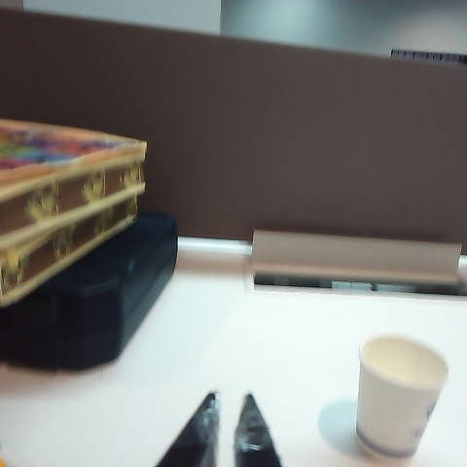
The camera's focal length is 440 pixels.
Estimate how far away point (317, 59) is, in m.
0.671
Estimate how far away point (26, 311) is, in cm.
41.0
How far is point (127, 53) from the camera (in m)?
0.641
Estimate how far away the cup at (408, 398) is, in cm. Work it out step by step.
Actual size ≈ 6.2 cm
Endpoints: (358, 396), (436, 400)
Apparent size = √((436 - 358)² + (400 - 396)²) = 78 px
Depth = focal length × actual size / apparent size = 440 × 6.2 / 78 = 35.0 cm
